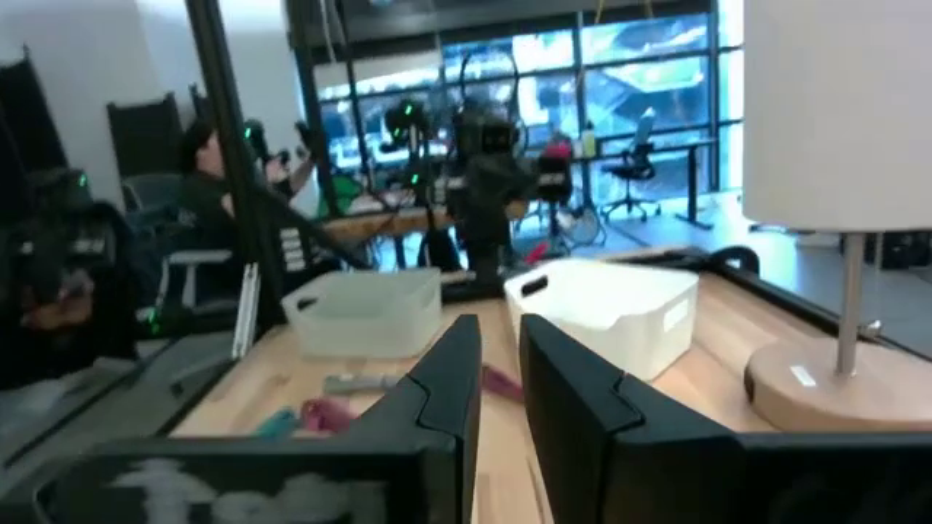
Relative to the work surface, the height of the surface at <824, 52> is 287 millimeters.
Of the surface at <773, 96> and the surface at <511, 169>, the surface at <511, 169> is lower.
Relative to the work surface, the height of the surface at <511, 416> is 0 millimeters.
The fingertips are 222 millimeters off the work surface.
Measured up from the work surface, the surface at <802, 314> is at 0 millimeters.
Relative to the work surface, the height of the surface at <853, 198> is 195 millimeters.
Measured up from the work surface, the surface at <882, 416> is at 36 millimeters.
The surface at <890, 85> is 262 millimeters above the work surface.
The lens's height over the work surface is 270 millimeters.
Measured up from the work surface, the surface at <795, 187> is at 200 millimeters.
